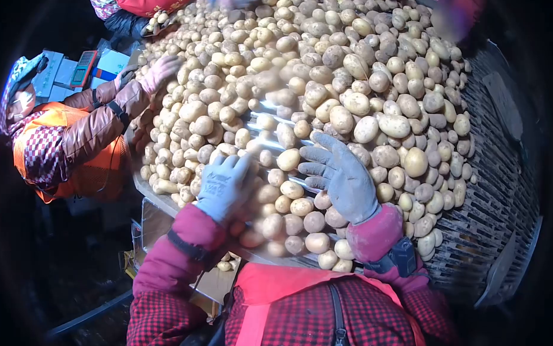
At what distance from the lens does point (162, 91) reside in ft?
1.46

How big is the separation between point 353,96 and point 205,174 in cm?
30.5

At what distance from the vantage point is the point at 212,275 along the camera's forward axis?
60.5 cm

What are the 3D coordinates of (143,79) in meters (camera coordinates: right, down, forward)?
(-0.384, -0.275, 0.376)

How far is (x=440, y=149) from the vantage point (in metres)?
0.25

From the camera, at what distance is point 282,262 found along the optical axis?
0.38 meters

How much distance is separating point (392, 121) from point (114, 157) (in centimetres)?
78.7

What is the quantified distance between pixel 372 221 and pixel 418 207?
0.473 feet

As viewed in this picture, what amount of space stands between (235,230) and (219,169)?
175 millimetres

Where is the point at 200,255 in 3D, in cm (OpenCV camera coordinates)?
(-13.3, 14.5, 27.9)

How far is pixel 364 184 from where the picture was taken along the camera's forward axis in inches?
9.29

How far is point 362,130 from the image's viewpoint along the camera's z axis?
0.963ft

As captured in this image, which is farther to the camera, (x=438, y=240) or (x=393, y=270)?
(x=438, y=240)

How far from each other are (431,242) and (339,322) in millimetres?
316

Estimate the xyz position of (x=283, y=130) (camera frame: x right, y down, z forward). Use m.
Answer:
(0.014, -0.088, 0.375)

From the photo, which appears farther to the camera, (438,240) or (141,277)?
(438,240)

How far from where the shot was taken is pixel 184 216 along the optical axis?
281 millimetres

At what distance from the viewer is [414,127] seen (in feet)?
0.85

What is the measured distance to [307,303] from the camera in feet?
0.53

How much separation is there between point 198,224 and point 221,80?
14.03 inches
